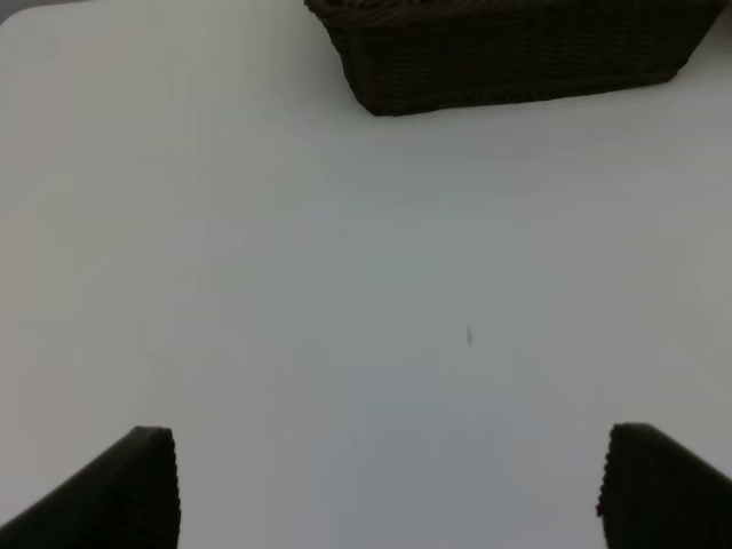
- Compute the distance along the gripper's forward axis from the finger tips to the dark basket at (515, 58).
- About 37.7 centimetres, forward only.
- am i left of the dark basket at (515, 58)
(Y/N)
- Y
